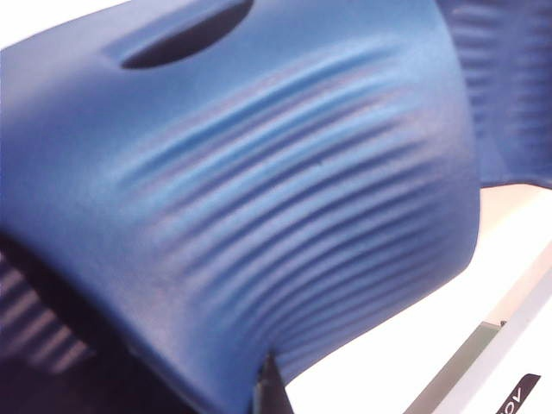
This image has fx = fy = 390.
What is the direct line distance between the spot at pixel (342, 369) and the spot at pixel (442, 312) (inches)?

Straight line: 3.5 in.

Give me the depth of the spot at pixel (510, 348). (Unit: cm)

Close to 34.3 cm.

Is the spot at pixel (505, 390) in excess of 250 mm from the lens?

yes

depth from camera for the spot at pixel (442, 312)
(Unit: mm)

About 269 mm from the camera.

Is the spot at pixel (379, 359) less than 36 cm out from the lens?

yes

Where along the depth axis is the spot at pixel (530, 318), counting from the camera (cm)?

Depth: 35.5 cm.

